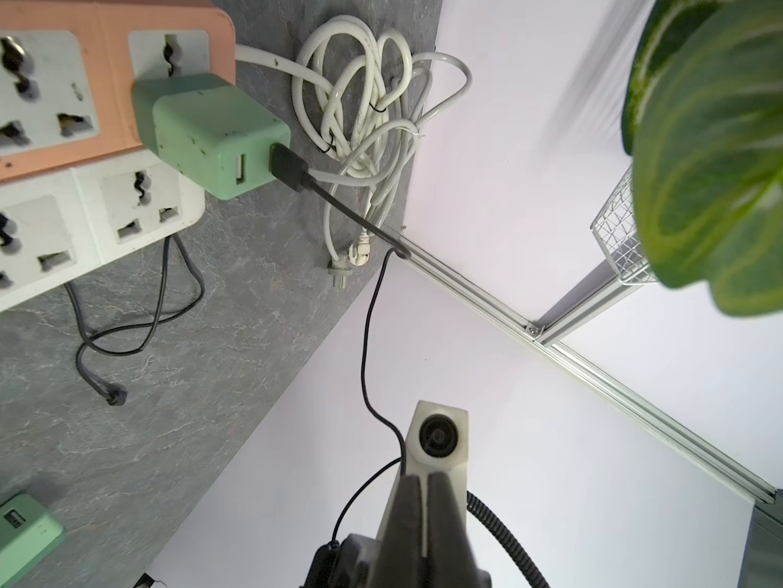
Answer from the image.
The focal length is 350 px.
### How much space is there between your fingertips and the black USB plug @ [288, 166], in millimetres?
About 128 mm.

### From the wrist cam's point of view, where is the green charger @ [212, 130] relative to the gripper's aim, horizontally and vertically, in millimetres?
76 mm to the left and 79 mm up.

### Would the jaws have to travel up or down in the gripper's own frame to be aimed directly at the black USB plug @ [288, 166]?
Up.

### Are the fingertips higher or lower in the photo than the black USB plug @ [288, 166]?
Lower.

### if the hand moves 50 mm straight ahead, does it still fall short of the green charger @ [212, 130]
yes

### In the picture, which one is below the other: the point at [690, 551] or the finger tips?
The point at [690, 551].

